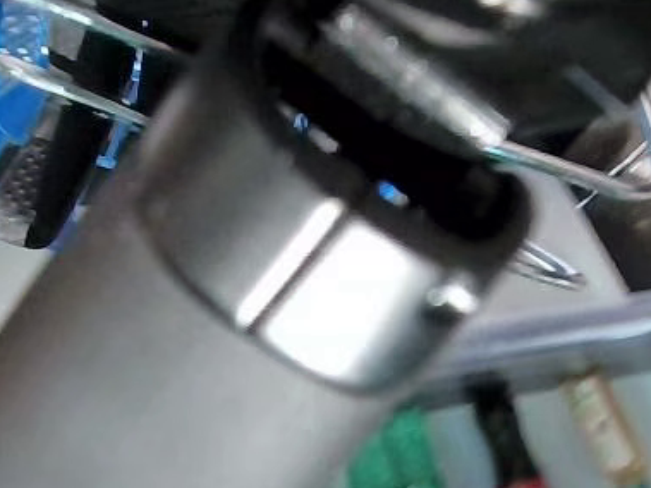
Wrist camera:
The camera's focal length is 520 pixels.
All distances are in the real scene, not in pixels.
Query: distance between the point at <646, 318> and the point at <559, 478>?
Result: Roughly 29.5 cm.
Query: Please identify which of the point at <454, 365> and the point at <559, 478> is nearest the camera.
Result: The point at <454, 365>.
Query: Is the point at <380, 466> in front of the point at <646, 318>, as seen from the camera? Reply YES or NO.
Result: NO.
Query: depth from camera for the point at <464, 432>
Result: Roughly 72.6 cm.
